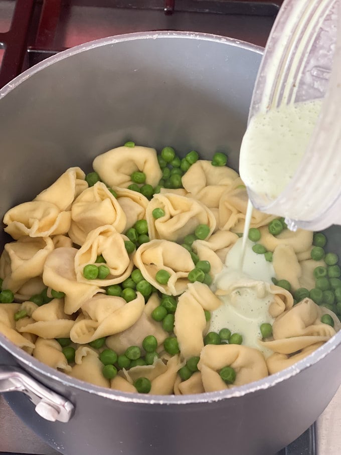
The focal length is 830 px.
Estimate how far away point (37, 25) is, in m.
0.570
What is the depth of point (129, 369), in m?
0.460
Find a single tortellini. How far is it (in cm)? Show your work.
Pixel: (106, 317)
Edges: (69, 333), (144, 300)
Size in the image = √((144 − 69)² + (333 − 300)²) = 82 px
Real size ≈ 4.6 cm
Depth = focal length × real size / size in the image = 830 × 4.6 / 82 = 46.6 cm
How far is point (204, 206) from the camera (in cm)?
52.1
